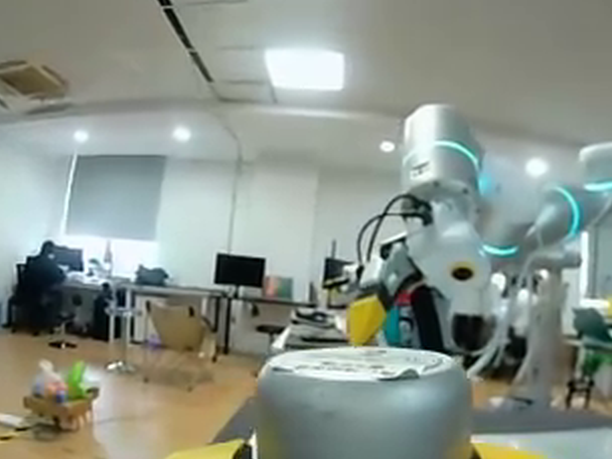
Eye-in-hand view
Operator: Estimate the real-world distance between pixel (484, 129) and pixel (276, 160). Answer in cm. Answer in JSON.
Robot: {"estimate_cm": 257.5}
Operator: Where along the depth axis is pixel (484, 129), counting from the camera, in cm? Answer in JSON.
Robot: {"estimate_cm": 390.0}
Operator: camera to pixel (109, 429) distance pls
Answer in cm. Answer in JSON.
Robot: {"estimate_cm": 217.3}
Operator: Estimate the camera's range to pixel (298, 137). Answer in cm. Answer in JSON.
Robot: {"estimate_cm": 461.5}
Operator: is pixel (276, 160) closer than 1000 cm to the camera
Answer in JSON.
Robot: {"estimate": true}
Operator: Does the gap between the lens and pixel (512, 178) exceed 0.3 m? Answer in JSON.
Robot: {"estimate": true}
